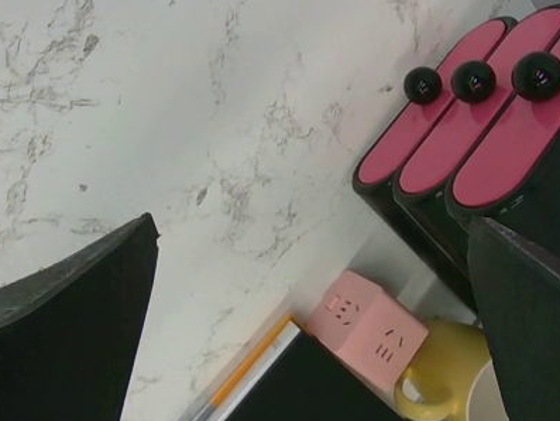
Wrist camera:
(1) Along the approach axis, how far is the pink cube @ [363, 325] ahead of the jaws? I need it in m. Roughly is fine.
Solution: 0.09 m
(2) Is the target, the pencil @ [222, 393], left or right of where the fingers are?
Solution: left
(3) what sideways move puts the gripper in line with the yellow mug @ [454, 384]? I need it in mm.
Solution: 103 mm right
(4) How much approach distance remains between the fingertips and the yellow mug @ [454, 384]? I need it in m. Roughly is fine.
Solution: 0.05 m
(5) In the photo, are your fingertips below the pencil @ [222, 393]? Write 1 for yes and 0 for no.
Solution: 0
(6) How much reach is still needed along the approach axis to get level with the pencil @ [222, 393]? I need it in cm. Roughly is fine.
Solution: 5 cm
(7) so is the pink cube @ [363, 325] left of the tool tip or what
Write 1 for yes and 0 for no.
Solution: 0
